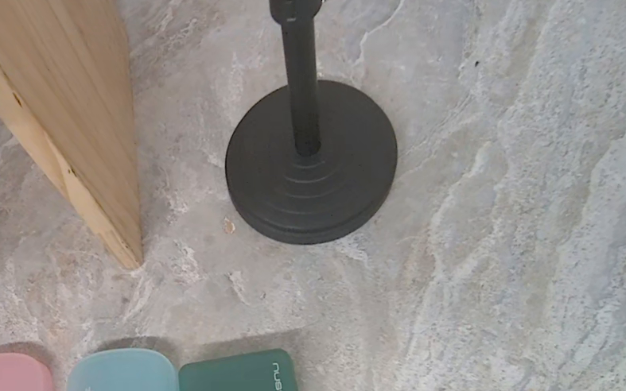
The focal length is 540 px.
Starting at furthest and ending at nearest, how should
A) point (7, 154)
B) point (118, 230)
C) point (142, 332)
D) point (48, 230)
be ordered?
point (7, 154) > point (48, 230) > point (142, 332) > point (118, 230)

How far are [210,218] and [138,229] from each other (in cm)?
5.2

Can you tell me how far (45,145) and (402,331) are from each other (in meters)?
0.231

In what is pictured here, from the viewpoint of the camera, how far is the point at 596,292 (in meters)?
0.354

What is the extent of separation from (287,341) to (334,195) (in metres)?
0.093

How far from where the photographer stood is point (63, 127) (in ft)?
0.820

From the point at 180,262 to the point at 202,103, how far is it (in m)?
0.122

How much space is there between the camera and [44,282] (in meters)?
0.358

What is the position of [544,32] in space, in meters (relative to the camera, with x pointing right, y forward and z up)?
(0.144, 0.433, 0.095)

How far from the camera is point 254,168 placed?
0.376 metres

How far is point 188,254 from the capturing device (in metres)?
0.368

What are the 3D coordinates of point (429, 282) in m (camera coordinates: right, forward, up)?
(0.067, 0.357, -0.053)

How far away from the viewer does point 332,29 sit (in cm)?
44.3

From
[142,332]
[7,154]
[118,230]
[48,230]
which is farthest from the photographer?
[7,154]

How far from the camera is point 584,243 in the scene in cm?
36.8

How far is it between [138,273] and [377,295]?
0.161m

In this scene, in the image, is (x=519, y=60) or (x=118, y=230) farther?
(x=519, y=60)

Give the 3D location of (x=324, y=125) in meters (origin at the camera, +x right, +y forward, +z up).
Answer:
(0.003, 0.383, 0.041)

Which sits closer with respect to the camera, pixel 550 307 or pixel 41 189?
pixel 550 307

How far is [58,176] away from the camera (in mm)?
255

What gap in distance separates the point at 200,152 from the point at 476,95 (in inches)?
7.45

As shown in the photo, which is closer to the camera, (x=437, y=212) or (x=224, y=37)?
(x=437, y=212)

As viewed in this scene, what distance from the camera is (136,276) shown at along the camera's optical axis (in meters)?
0.361
